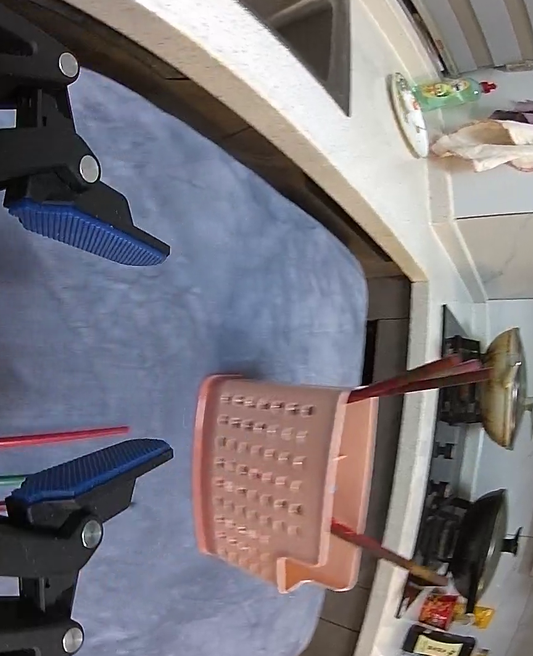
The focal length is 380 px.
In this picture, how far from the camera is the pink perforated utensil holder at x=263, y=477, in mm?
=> roughly 283 mm
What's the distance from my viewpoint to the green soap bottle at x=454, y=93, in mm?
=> roughly 725 mm
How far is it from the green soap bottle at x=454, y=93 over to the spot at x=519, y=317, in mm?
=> roughly 760 mm
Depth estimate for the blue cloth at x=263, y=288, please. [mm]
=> roughly 412 mm
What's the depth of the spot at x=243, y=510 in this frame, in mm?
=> roughly 298 mm
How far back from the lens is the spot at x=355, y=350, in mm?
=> roughly 579 mm
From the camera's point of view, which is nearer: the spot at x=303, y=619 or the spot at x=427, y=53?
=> the spot at x=303, y=619
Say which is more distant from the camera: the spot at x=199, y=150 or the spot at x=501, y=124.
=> the spot at x=501, y=124
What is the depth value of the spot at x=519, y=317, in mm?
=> roughly 1086 mm
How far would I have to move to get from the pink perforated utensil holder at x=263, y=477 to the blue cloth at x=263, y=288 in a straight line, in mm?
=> roughly 206 mm
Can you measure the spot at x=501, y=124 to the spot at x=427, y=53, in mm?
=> roughly 313 mm
